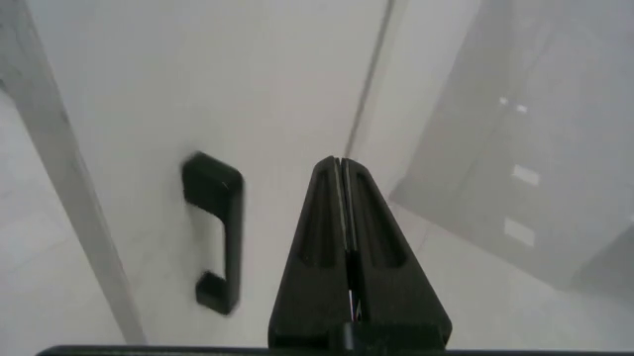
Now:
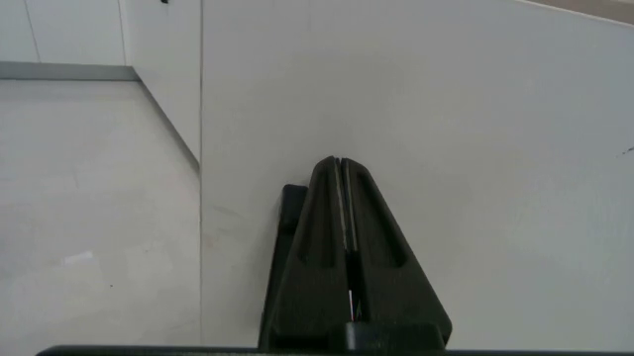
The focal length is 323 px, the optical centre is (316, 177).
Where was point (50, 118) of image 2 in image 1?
out of view
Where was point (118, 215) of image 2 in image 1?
out of view
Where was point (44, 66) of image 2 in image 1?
out of view
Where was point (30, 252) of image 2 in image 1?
out of view
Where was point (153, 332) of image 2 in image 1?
[35, 259]
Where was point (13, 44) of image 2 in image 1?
out of view
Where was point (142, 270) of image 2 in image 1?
[3, 216]
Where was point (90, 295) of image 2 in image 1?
out of view
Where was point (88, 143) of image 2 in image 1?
out of view
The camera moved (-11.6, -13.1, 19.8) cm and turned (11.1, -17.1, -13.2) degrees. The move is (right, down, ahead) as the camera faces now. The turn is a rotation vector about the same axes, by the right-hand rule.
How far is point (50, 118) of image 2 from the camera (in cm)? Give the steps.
Same point in image 1: out of view, so can't triangulate
Depth ≈ 148.8 cm
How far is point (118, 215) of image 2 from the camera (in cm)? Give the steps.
Same point in image 1: out of view, so can't triangulate
Depth ≈ 107.1 cm
